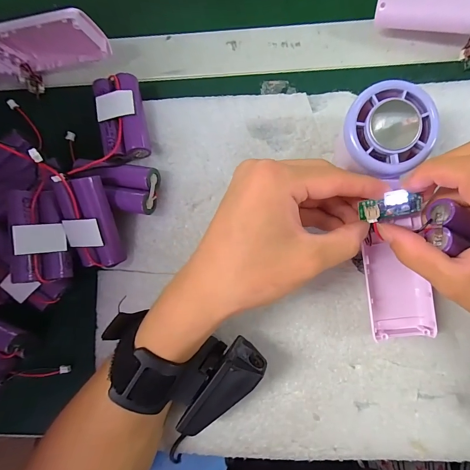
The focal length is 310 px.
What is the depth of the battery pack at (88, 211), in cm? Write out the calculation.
Edge pixels: (74, 178), (106, 267)
Real size ~ 7.2 cm
Size in pixels = sqrt((106 - 74)**2 + (267 - 178)**2) = 95 px
Distance from the camera = focal length * real size / size in pixels = 310 * 7.2 / 95 = 23.5 cm
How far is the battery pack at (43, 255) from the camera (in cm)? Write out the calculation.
Edge pixels: (46, 190), (46, 280)
Real size ~ 6.5 cm
Size in pixels = 280 - 190 = 90 px
Distance from the camera = focal length * real size / size in pixels = 310 * 6.5 / 90 = 22.4 cm
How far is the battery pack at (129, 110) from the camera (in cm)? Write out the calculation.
Edge pixels: (118, 73), (132, 159)
Real size ~ 7.0 cm
Size in pixels = sqrt((132 - 118)**2 + (159 - 73)**2) = 87 px
Distance from the camera = focal length * real size / size in pixels = 310 * 7.0 / 87 = 24.9 cm
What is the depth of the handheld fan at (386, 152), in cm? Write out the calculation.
Edge pixels: (388, 79), (386, 338)
Real size ~ 16.9 cm
Size in pixels = sqrt((388 - 386)**2 + (338 - 79)**2) = 259 px
Distance from the camera = focal length * real size / size in pixels = 310 * 16.9 / 259 = 20.2 cm
